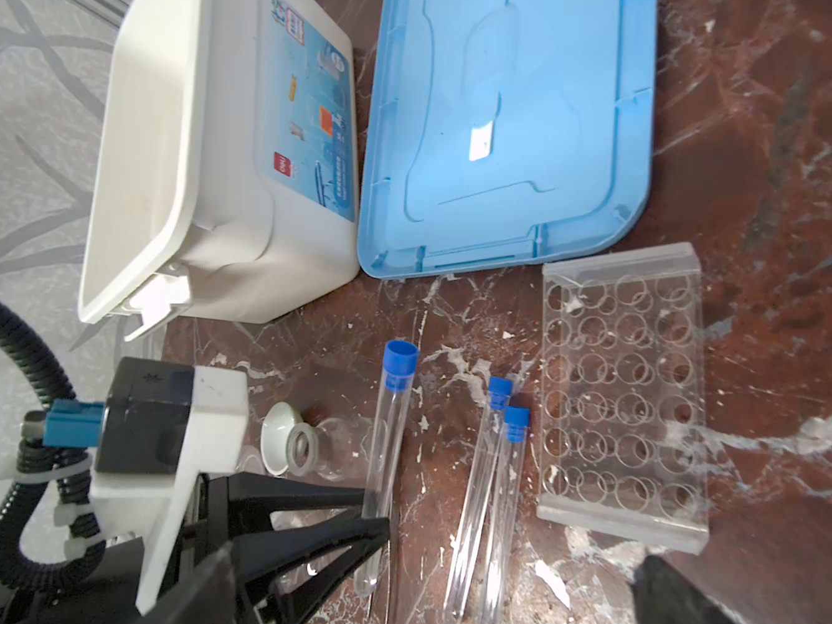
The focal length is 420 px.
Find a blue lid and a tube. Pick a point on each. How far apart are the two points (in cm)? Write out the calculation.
Blue lid: at (508, 156), depth ≈ 31.1 cm
Tube: at (474, 507), depth ≈ 29.3 cm
Difference across the image ≈ 23.7 cm
Depth difference = 31.1 − 29.3 = 1.8 cm
Total distance = √(difference across the image² + depth difference²) = √(23.7² + 1.8²) = 23.8 cm
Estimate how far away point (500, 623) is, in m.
0.27
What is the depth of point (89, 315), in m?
0.36
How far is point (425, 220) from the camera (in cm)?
35.6
